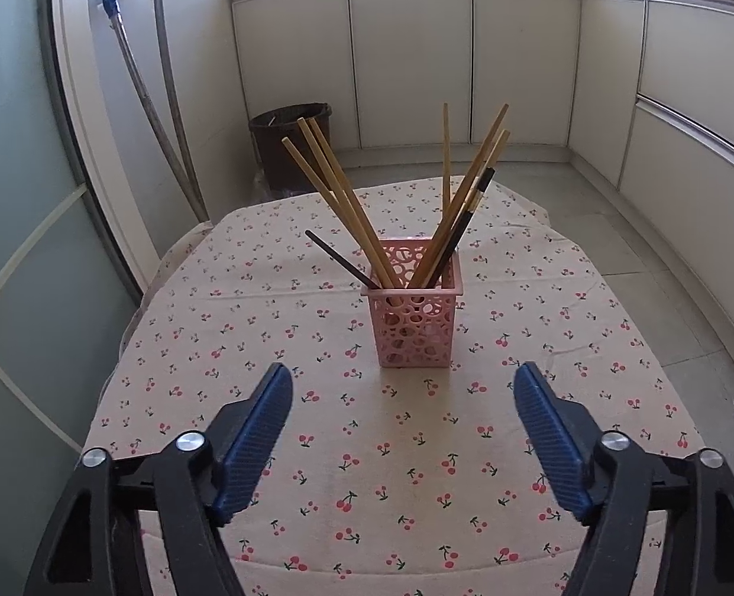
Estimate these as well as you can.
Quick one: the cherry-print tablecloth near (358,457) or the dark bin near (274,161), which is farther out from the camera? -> dark bin
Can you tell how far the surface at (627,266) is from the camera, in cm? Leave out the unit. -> 79.4
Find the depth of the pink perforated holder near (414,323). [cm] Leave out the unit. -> 30.5
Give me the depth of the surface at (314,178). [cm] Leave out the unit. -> 23.9
